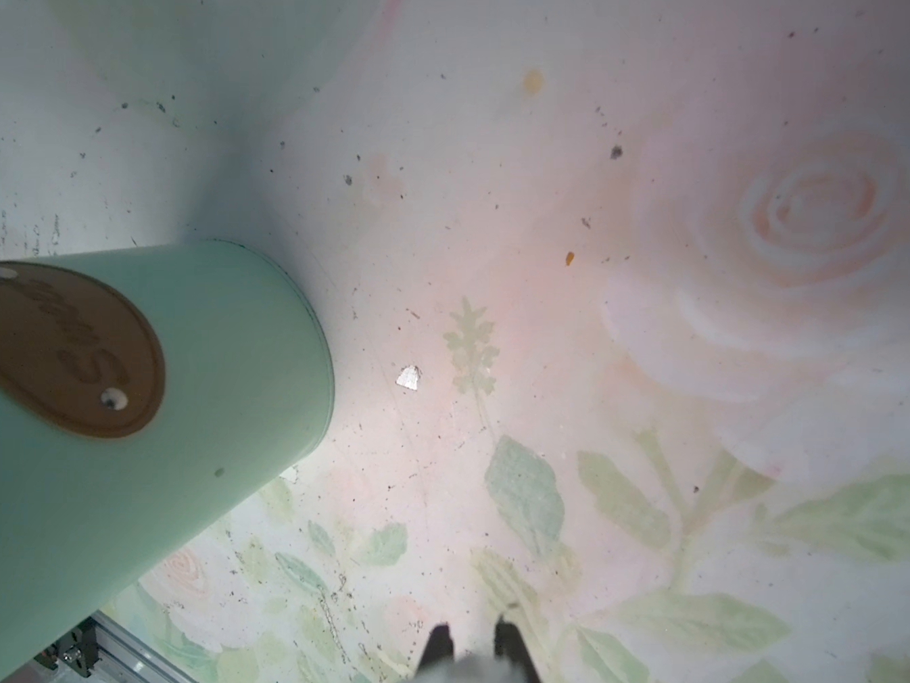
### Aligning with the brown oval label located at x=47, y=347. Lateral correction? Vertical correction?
The offset is 10.6 centimetres left and 4.4 centimetres up.

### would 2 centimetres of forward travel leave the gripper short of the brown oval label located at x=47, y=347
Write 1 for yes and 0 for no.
1

